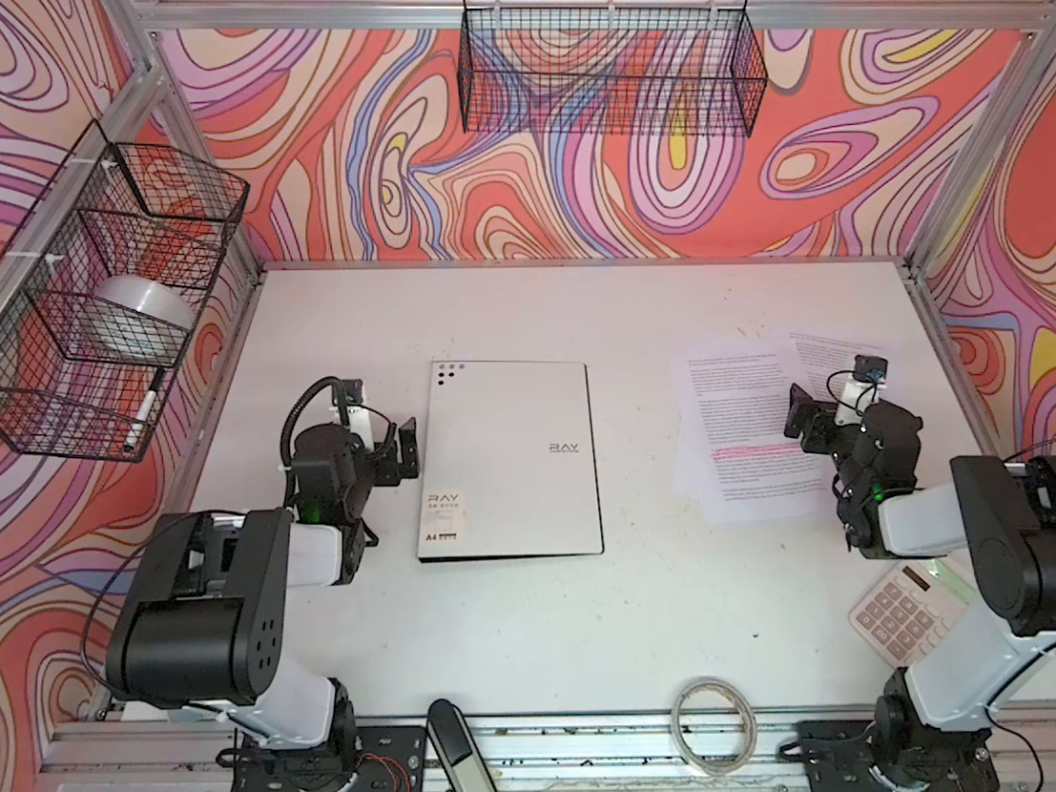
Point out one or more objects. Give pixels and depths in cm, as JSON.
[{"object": "white black lever arch folder", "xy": [508, 457], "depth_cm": 99.6}, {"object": "white pink calculator", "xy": [918, 601], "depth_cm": 83.9}]
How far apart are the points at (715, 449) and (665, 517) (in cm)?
13.6
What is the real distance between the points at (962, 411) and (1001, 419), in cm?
7.4
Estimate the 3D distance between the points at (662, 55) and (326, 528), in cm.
76.7
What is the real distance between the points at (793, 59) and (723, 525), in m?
0.666
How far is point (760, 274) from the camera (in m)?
1.266
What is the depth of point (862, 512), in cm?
76.4
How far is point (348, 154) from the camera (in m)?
1.112
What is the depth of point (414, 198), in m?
1.180
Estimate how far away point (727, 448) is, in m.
1.003
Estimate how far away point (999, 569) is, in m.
0.510
